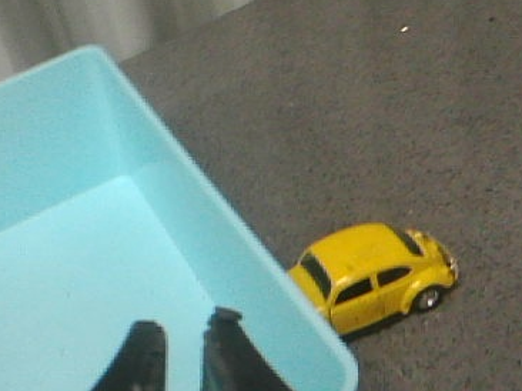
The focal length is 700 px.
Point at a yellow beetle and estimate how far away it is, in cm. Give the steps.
Pixel: (365, 274)
Edge pixels: (359, 224), (386, 316)
Span in pixels = sqrt((386 - 359)^2 + (316 - 224)^2) = 96 px
True span ≈ 4.9 cm
Distance from the camera = focal length * true span / span in pixels = 700 * 4.9 / 96 = 35.7 cm
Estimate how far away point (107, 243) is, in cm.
45.8
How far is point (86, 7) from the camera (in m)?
0.644
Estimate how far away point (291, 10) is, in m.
0.660
